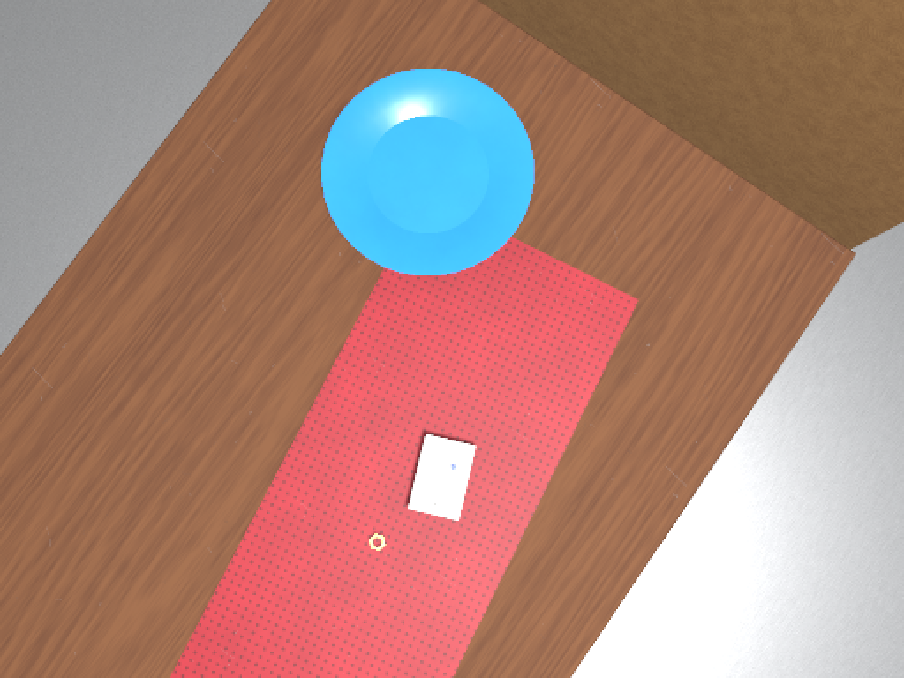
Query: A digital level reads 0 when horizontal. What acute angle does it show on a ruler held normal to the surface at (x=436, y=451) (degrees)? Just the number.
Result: 90
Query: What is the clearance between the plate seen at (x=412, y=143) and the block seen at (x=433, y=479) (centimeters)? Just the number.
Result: 17.5
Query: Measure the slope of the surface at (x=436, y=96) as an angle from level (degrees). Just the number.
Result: 14
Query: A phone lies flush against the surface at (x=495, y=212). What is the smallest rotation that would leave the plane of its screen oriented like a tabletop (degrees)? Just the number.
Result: 15
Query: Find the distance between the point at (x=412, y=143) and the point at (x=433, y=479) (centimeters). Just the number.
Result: 38.0
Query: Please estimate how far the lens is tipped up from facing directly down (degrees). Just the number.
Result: 7
